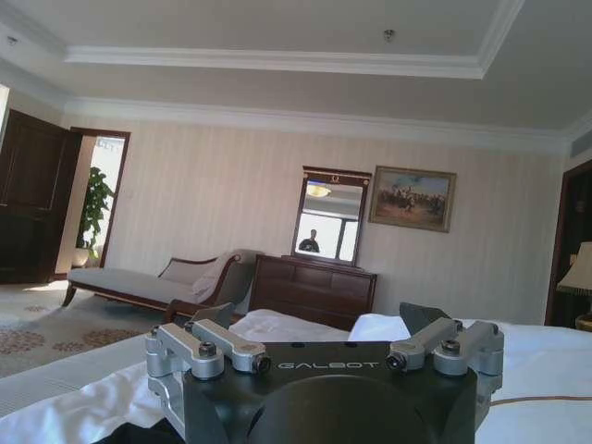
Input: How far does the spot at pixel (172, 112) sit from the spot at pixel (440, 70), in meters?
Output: 3.138 m
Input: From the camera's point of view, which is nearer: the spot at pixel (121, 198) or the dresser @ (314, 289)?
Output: the dresser @ (314, 289)
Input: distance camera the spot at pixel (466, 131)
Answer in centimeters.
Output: 367.6 cm
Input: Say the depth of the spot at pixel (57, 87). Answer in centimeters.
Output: 449.0 cm
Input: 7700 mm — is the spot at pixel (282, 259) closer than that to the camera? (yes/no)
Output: yes
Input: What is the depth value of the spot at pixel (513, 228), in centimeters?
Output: 349.2 cm
